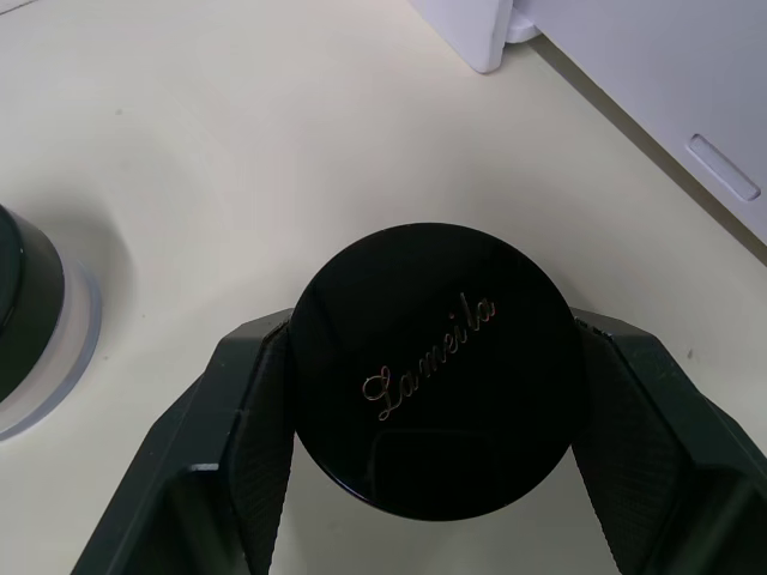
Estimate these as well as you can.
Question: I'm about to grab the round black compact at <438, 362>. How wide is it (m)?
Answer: The round black compact at <438, 362>: about 0.047 m.

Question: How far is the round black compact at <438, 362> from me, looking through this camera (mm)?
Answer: I'd estimate 77 mm.

